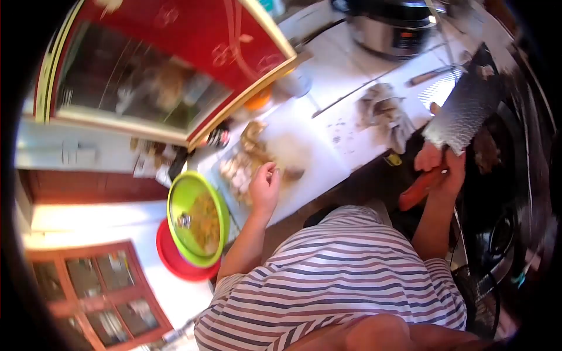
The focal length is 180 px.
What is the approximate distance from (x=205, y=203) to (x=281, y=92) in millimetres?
498

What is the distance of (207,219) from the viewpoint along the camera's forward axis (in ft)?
2.064

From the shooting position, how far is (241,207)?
0.607m

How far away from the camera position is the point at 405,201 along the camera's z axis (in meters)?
0.239

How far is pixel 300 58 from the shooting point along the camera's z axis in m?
0.394

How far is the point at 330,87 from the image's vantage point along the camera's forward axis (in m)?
0.522

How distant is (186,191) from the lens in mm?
652

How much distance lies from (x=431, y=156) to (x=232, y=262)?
1.435ft

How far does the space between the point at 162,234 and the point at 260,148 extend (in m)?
1.507

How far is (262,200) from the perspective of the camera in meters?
0.395

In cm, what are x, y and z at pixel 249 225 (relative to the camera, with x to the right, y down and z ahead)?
(-9.3, 11.4, 39.4)

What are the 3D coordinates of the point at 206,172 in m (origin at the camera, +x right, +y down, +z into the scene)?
(-0.343, -0.016, 0.687)

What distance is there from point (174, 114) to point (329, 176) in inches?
25.68

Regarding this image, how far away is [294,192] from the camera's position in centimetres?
51.8

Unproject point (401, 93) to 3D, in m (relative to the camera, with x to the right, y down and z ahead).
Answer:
(0.324, -0.241, 0.412)

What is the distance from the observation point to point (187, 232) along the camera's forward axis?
2.198ft

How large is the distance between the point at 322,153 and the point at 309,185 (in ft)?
0.321

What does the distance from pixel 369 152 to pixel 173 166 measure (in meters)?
0.776
